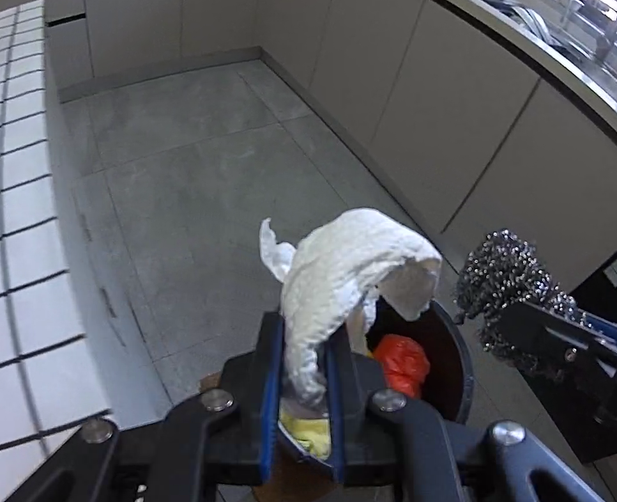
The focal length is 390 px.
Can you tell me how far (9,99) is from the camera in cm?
23.6

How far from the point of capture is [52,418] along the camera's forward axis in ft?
0.433

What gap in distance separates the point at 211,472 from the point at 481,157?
45.40 inches

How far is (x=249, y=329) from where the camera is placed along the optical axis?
1.096 metres

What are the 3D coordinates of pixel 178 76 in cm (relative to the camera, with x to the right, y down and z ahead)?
(-64.3, -85.4, 171.1)

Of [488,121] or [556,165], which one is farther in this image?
[488,121]

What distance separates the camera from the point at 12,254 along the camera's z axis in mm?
169

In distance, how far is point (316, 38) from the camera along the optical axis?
143.9 cm

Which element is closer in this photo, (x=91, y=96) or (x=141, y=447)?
(x=141, y=447)

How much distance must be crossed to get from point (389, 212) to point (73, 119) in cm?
140.0

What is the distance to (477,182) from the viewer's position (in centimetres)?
109.3

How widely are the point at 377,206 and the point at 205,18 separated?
117.0 centimetres

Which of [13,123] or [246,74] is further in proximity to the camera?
[246,74]

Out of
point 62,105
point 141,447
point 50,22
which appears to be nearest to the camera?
point 141,447

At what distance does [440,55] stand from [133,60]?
4.402 ft

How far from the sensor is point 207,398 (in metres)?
0.078

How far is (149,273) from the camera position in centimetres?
112.3

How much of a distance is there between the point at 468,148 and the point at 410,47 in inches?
14.56

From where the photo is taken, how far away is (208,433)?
0.071 meters

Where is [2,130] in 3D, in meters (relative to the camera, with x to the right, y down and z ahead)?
(-0.229, -0.086, 0.216)

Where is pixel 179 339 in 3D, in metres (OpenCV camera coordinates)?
(-0.358, 0.251, 1.034)

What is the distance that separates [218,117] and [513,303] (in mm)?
1640

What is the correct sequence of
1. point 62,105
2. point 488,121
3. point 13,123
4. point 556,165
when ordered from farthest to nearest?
point 62,105 > point 488,121 > point 556,165 > point 13,123
